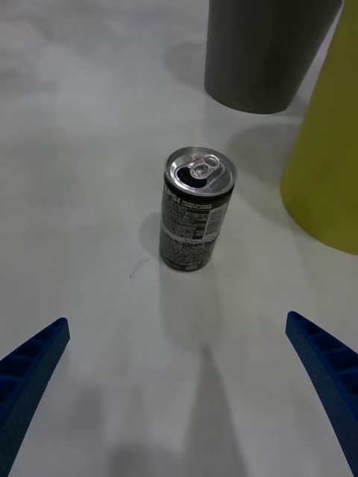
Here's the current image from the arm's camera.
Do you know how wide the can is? 4.9cm wide.
